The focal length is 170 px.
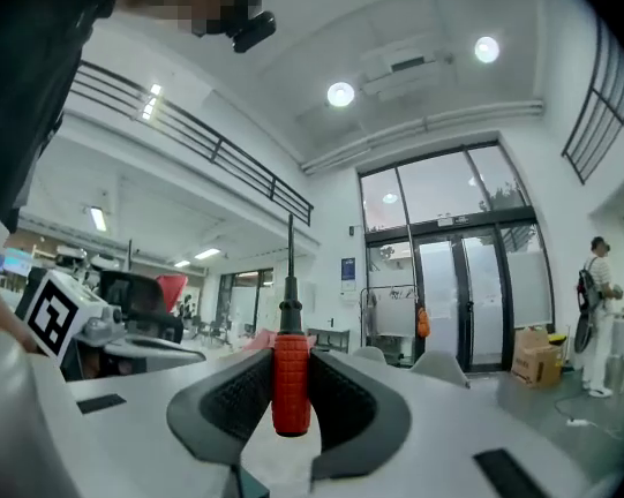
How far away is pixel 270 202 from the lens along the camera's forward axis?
9.826ft

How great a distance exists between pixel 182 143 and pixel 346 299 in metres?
3.850

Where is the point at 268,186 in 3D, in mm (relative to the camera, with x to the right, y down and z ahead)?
(-859, -1272, 3330)

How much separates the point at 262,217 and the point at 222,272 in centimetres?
412.2

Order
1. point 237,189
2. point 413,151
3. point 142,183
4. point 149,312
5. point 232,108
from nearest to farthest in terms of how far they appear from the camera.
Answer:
point 149,312 < point 142,183 < point 237,189 < point 232,108 < point 413,151

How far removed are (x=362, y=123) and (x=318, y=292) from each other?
412.2cm

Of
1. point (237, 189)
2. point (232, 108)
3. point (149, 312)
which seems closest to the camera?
point (149, 312)

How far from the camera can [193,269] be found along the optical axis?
18.610 ft

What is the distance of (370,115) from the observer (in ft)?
12.061

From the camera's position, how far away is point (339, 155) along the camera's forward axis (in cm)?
406.6

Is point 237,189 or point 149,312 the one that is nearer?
point 149,312

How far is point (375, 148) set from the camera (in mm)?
3843

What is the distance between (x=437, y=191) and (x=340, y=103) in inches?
104.22

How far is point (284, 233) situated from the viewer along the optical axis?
321.9 cm

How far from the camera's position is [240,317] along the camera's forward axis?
16.053ft

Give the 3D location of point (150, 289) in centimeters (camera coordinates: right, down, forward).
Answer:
(-66.0, 16.0, 52.8)

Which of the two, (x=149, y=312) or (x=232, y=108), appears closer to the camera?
(x=149, y=312)

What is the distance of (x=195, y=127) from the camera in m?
2.126

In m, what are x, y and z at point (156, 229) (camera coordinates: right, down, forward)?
(-3.596, -0.512, 3.143)

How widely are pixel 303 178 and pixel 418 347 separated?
4644 mm

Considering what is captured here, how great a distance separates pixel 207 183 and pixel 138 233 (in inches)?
126.20

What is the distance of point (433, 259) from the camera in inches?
116.57
